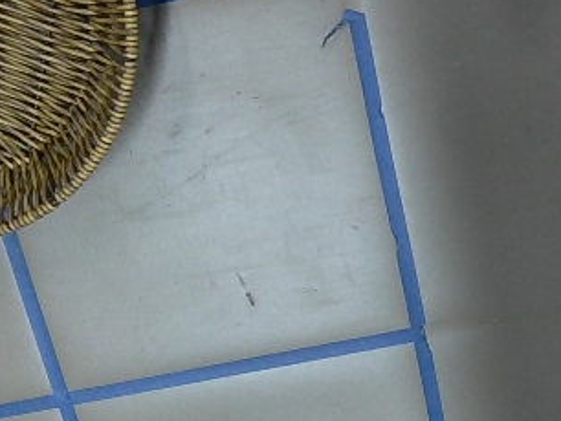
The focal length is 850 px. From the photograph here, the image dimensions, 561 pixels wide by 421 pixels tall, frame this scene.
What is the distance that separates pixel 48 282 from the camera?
1.802ft

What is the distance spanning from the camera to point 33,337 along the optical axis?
56.1 centimetres

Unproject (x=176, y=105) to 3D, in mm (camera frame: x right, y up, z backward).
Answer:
(-60, 62, -507)

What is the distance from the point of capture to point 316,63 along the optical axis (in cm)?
49.1

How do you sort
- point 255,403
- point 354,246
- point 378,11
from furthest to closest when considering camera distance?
point 255,403
point 354,246
point 378,11

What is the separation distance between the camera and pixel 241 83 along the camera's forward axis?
1.637 feet

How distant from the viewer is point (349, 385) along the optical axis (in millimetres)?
546

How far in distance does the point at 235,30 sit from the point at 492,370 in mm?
265

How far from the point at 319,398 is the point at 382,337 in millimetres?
59

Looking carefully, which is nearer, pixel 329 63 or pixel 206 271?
pixel 329 63

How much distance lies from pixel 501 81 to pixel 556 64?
0.107ft

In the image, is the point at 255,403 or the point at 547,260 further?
the point at 255,403

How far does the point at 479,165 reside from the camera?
0.496 m

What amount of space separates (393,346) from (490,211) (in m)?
0.107

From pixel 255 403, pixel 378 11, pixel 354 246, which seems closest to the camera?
pixel 378 11

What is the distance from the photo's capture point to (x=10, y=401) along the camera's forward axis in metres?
0.577

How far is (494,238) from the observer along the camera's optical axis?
20.00 inches

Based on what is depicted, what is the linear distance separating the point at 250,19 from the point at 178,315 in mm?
191

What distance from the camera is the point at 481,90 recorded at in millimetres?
484

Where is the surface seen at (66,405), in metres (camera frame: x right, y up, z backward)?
(-0.138, -0.127, -0.573)

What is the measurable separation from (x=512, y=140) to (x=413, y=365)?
0.157m

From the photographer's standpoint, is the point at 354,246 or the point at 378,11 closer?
the point at 378,11

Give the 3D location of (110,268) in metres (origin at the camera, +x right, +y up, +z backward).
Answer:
(-0.104, -0.036, -0.542)
